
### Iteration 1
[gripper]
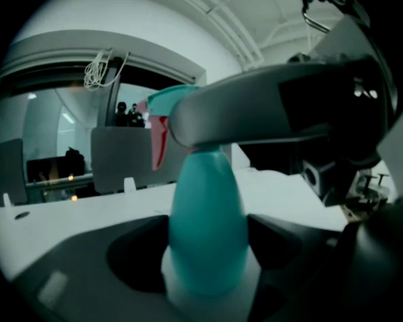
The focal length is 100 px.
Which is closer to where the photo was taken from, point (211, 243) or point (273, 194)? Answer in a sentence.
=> Checking point (211, 243) against point (273, 194), the one with less depth is point (211, 243).
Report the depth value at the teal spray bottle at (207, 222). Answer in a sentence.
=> Along the camera's viewing axis, the teal spray bottle at (207, 222) is 6.2cm out.
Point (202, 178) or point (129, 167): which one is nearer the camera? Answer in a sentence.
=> Of point (202, 178) and point (129, 167), the one in front from the camera's view is point (202, 178).

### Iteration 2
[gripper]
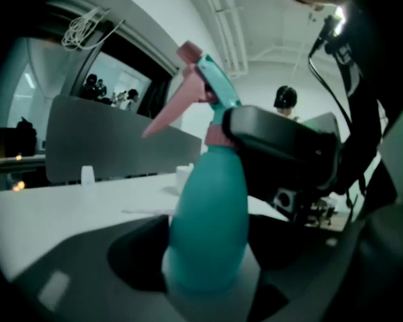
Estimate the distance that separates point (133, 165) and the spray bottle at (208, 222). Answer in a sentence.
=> distance from point (133, 165) to the spray bottle at (208, 222) is roughly 40.8cm
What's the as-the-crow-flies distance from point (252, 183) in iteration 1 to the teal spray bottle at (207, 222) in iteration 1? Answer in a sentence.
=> The straight-line distance between point (252, 183) in iteration 1 and the teal spray bottle at (207, 222) in iteration 1 is 40.9cm.
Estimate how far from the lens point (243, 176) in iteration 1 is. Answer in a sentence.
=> Along the camera's viewing axis, point (243, 176) in iteration 1 is 55.0cm out.
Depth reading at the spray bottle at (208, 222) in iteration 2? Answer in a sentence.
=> The range from the camera to the spray bottle at (208, 222) in iteration 2 is 5.6cm.
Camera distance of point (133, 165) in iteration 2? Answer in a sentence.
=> Looking through the camera, point (133, 165) in iteration 2 is about 36.1cm away.
